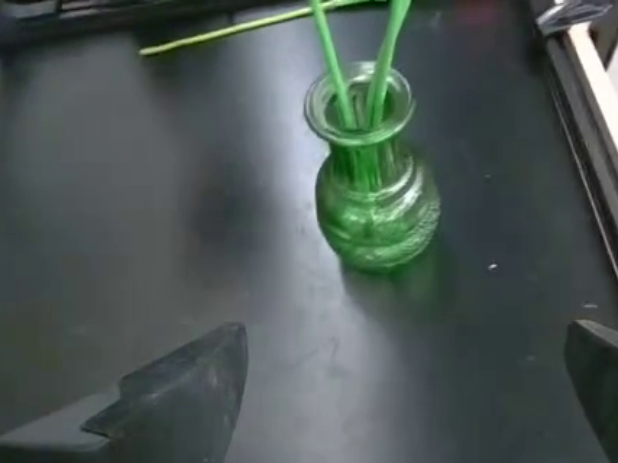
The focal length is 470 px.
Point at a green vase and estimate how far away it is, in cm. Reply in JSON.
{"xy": [378, 201], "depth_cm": 25.5}
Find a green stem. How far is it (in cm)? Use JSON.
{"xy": [345, 110], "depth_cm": 21.8}
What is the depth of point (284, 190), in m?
0.356
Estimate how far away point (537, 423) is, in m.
0.269
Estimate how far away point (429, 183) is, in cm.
28.1
